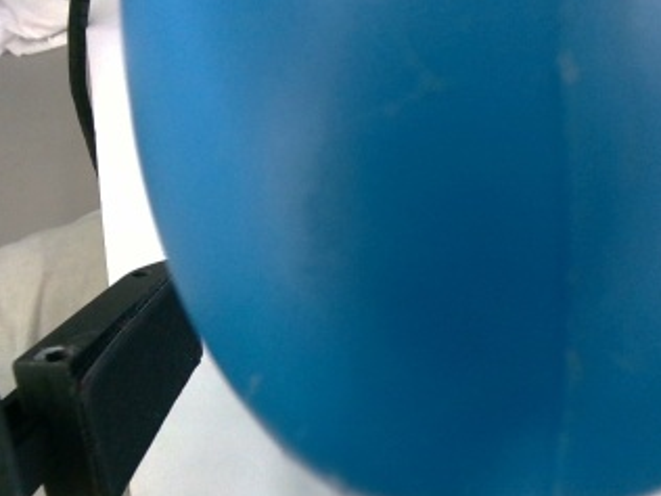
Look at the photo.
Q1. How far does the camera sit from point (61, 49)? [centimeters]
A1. 150.7 centimeters

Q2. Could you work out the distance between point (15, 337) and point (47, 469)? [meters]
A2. 0.358 meters

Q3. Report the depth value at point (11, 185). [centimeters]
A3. 118.6 centimeters

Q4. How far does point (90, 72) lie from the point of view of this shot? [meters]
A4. 0.300 meters

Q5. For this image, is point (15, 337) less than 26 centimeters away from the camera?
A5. No

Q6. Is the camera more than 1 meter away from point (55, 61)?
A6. Yes

